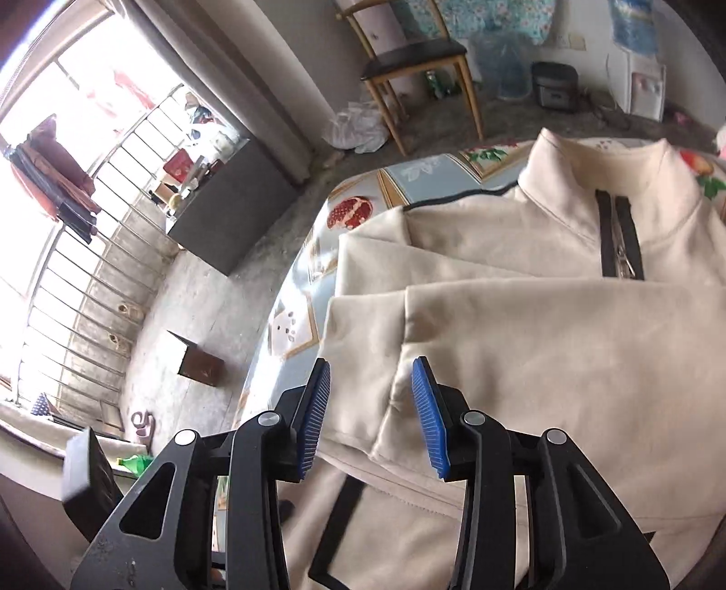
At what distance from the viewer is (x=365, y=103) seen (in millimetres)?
1142

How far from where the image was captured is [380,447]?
0.15 metres

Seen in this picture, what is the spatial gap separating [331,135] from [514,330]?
137.7cm

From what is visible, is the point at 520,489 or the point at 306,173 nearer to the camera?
the point at 520,489

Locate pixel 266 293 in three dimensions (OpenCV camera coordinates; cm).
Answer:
(-42.0, -1.7, 107.9)

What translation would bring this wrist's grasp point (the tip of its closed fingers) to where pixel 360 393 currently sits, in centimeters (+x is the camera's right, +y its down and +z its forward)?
(-0.7, 2.8, 5.1)

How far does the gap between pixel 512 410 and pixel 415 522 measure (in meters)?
0.10

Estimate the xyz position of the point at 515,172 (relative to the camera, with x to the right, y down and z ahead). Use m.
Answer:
(0.149, -0.128, 0.237)

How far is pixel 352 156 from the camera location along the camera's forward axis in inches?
50.03

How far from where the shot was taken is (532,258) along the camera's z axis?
19.5cm

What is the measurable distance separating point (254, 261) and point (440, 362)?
1219 mm

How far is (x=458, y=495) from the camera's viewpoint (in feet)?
0.43

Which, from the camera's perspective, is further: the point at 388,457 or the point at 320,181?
the point at 320,181

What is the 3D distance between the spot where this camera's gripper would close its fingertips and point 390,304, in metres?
0.09

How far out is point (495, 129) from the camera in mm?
944

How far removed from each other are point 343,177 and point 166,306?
153.0 centimetres

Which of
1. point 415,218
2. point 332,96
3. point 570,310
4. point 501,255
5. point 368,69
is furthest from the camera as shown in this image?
point 332,96

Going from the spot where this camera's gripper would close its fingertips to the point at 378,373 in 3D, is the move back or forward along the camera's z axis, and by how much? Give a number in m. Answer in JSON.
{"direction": "forward", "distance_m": 0.056}

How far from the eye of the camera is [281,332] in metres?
0.29

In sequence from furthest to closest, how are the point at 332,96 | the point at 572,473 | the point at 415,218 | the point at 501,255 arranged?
1. the point at 332,96
2. the point at 415,218
3. the point at 501,255
4. the point at 572,473

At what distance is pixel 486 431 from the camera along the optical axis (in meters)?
0.07

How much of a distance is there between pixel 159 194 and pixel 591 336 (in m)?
1.60

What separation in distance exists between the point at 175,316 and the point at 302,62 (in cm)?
162.3

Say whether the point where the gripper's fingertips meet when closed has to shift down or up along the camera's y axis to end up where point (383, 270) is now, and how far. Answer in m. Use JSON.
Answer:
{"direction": "up", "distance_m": 0.059}

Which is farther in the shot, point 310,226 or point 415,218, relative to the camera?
point 310,226

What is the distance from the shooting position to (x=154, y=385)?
4.277ft

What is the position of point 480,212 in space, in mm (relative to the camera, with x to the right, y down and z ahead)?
(101, -78, 234)
